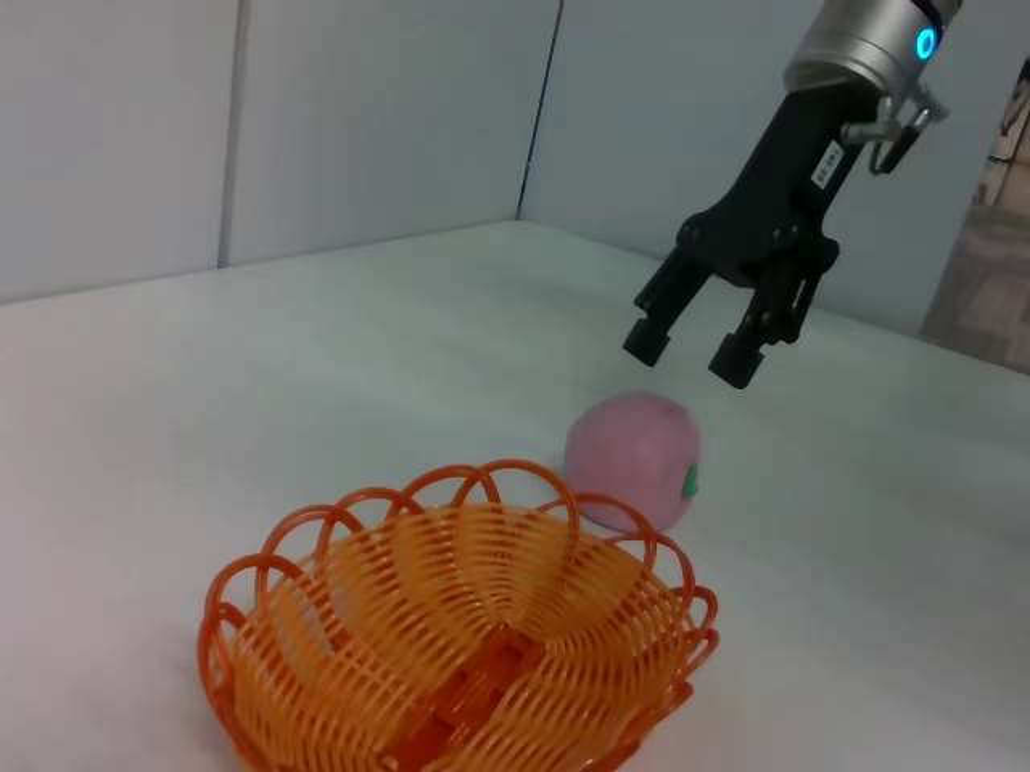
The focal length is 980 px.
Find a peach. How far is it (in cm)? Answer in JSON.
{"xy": [634, 459], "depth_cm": 39.4}
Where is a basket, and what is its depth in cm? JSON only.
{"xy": [459, 637], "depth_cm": 30.3}
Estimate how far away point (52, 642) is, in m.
0.284
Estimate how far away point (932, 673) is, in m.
0.355
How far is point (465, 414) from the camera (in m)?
0.488
